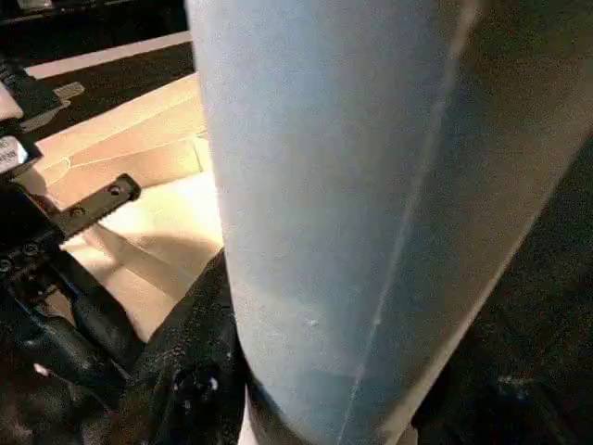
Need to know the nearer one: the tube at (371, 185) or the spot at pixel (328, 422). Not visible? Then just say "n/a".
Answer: tube at (371, 185)
